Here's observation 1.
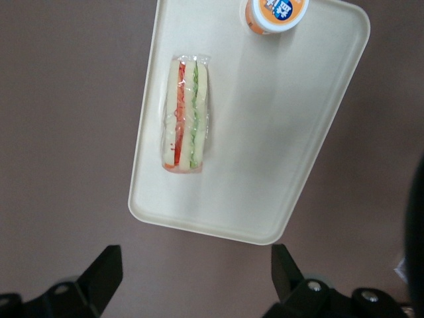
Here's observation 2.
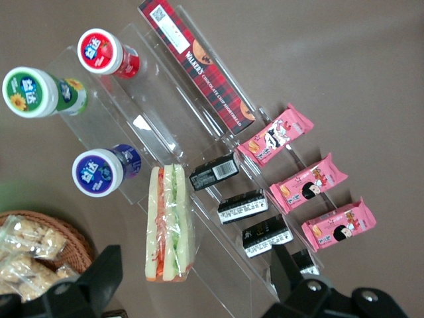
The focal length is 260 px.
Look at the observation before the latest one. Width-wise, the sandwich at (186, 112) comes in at 5.6cm.
